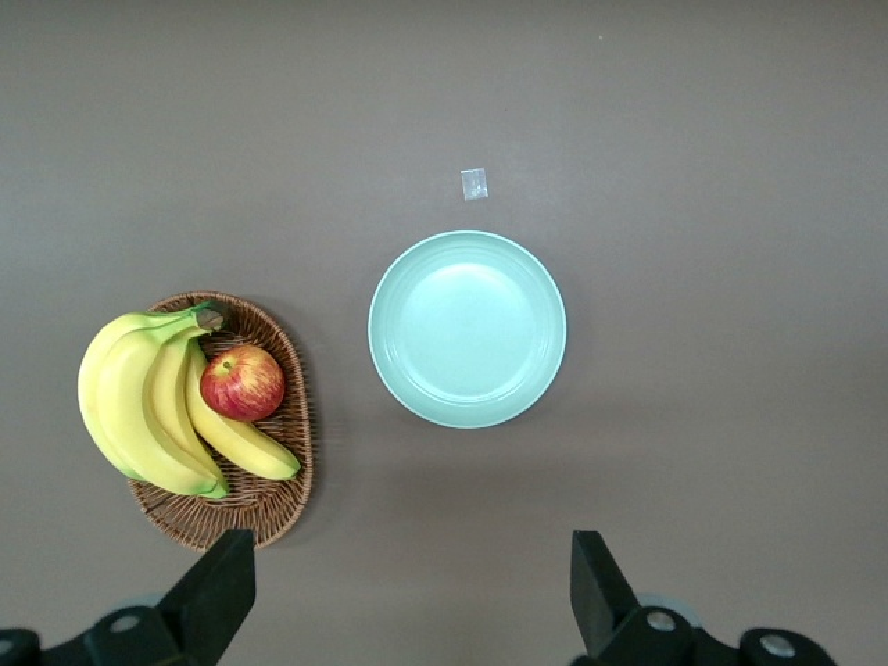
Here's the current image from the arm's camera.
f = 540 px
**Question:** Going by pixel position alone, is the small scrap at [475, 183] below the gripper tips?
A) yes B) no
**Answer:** B)

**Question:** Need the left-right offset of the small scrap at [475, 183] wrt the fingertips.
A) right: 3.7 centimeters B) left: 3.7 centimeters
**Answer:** A)

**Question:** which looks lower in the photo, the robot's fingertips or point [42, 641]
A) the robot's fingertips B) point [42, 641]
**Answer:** B)

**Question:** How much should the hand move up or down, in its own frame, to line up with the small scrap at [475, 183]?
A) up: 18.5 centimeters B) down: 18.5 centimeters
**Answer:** A)

